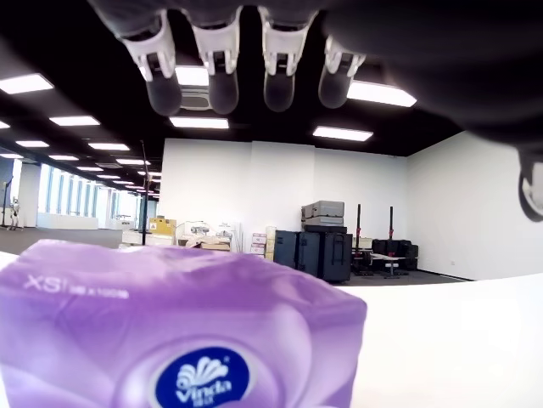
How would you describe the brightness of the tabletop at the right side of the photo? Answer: Very bright, nearly overexposed
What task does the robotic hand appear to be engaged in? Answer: Possibly reaching for the item before it
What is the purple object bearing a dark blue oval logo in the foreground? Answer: A pack of Vinda tissues
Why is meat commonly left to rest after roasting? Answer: Resting allows the juices to redistribute, so that less liquid is lost when the meat is carved.
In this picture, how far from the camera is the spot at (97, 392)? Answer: approximately 7.4 centimeters
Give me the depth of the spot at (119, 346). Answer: approximately 7.8 centimeters
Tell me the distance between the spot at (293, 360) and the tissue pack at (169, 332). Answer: approximately 3.9 centimeters
